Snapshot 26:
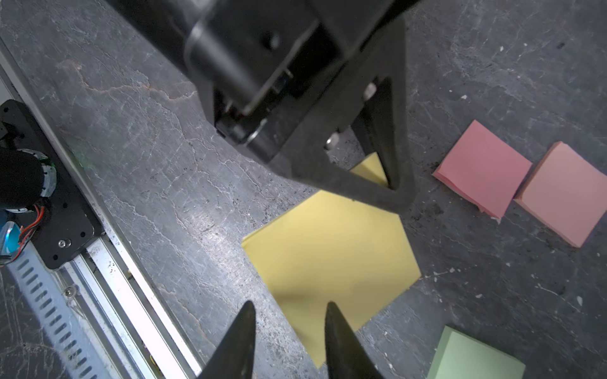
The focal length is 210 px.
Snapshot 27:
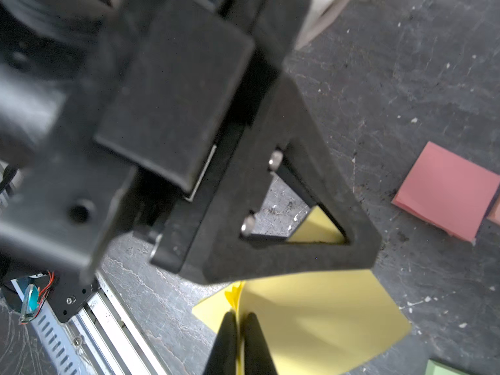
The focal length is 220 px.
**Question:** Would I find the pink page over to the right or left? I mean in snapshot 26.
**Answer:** right

